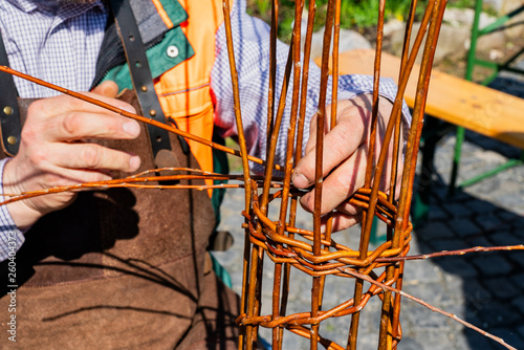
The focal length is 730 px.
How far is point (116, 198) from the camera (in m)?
0.894
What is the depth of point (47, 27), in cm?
89.7
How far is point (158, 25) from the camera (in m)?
0.894
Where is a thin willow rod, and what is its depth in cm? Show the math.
Position in the image: (300, 138)
Opposite edges: (281, 336), (312, 0)
Size in pixels = sqrt((312 - 281)^2 + (336 - 0)^2) = 337 px
Real size ≈ 29.0 cm
Distance from the camera = focal length * real size / size in pixels = 730 * 29.0 / 337 = 62.8 cm
